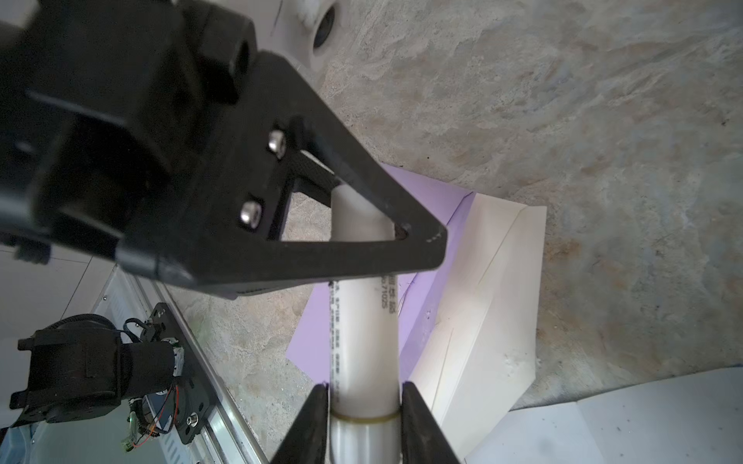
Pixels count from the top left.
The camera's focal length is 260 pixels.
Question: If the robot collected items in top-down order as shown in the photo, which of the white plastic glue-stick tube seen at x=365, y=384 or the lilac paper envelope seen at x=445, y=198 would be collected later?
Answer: The white plastic glue-stick tube

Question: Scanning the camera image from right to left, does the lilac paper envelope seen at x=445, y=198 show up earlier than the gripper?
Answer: Yes

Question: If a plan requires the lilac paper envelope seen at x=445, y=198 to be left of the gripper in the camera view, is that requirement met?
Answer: No

